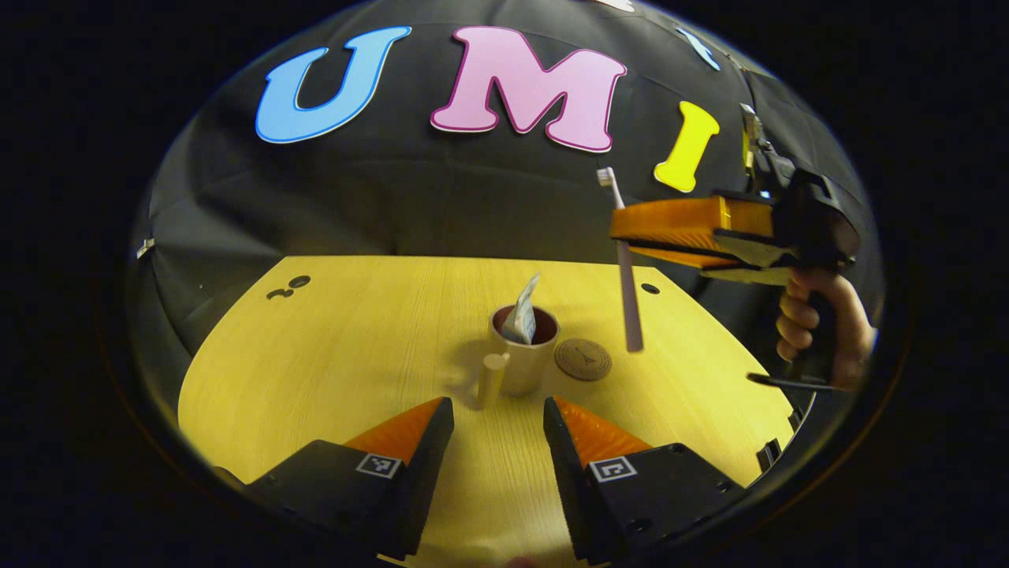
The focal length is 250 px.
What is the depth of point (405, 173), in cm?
40.0
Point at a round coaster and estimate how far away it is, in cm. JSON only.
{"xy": [583, 360], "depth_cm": 34.9}
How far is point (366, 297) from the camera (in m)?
0.404
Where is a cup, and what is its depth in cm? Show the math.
Position in the image: (530, 357)
Opposite edges: (490, 348), (553, 352)
Size in pixels = √((553 - 490)² + (352 - 348)²) = 63 px
True size ≈ 6.5 cm
Distance = focal length × true size / size in pixels = 250 × 6.5 / 63 = 25.8 cm
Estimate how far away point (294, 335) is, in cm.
29.1
